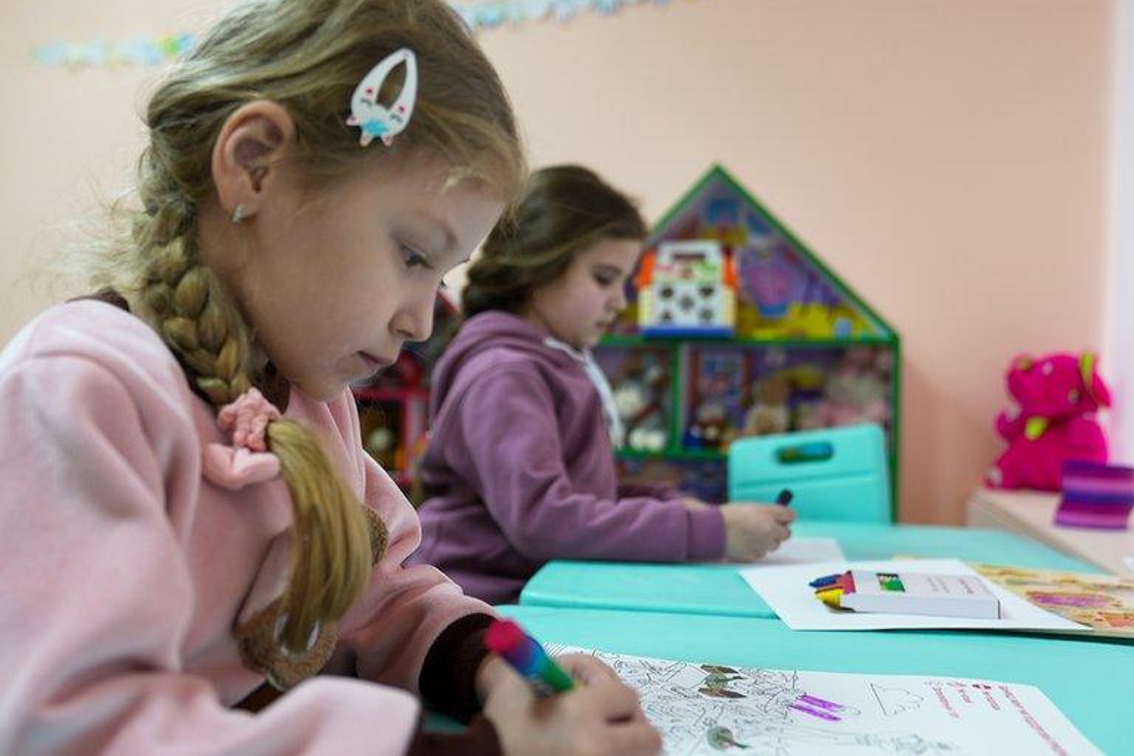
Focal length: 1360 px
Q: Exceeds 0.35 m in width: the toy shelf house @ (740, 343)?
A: yes
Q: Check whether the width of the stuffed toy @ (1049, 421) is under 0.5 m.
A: yes
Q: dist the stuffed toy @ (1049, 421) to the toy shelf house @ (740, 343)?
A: 0.74 m
